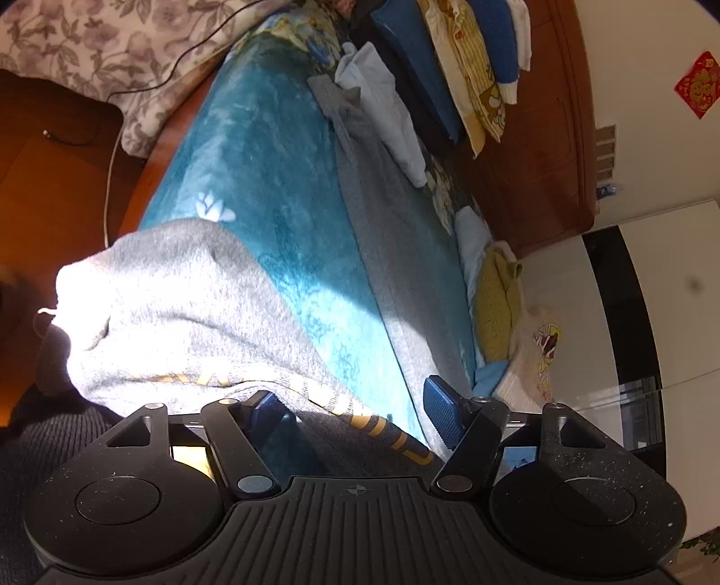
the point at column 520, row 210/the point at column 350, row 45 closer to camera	the point at column 350, row 45
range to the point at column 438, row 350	17 in
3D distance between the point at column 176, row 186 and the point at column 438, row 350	14 in
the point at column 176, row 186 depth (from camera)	8 in
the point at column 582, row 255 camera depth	70 in
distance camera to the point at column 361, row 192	13 in
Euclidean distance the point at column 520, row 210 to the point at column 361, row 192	52 in
